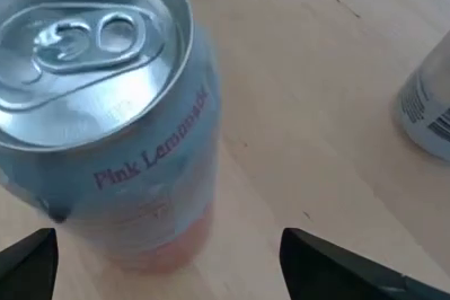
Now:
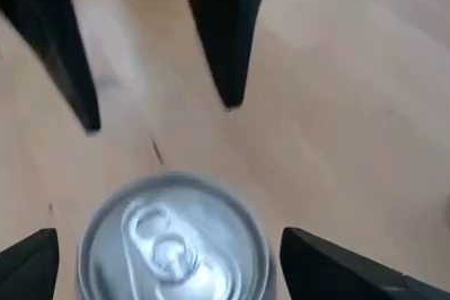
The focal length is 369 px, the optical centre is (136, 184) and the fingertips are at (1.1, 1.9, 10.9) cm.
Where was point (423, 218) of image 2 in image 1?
[371, 120]
